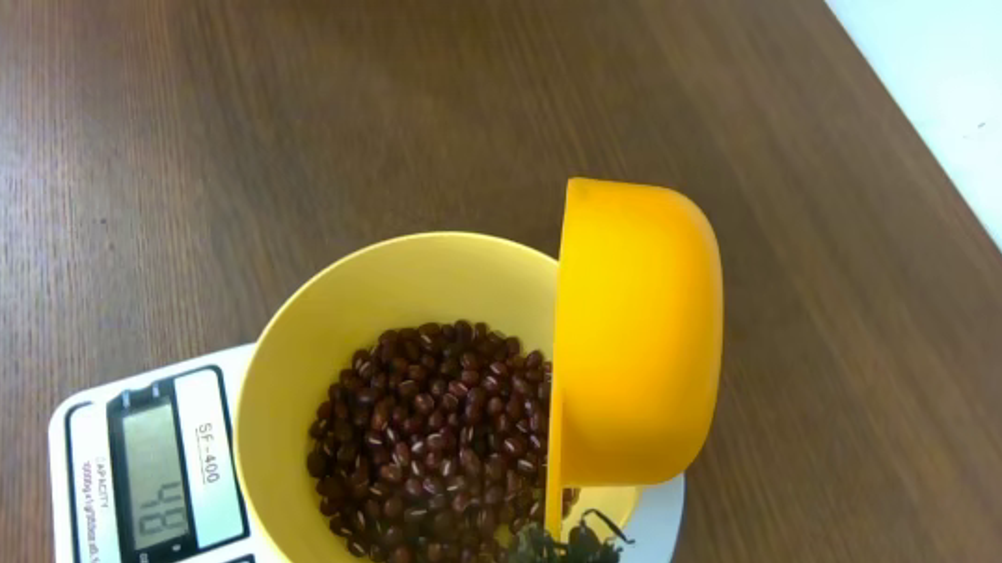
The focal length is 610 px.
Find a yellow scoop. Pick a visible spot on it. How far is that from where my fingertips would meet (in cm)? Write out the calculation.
Where the fingertips would meet: pixel (561, 557), depth: about 9.5 cm
Yellow scoop: pixel (636, 355), depth: about 10.1 cm
Forward = object depth - fingertip depth = 10.1 - 9.5 = 0.6 cm
Right of the fingertips: about 1.2 cm
Down from the fingertips: about -3.1 cm
Straight-line distance = sqrt(forward^2 + right^2 + down^2) = sqrt(0.6^2 + 1.2^2 + (-3.1)^2) = 3.4 cm
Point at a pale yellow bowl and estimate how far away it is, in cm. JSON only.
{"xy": [438, 276], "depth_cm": 21.3}
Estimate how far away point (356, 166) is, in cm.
30.9
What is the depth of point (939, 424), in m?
0.303
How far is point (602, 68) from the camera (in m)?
0.372
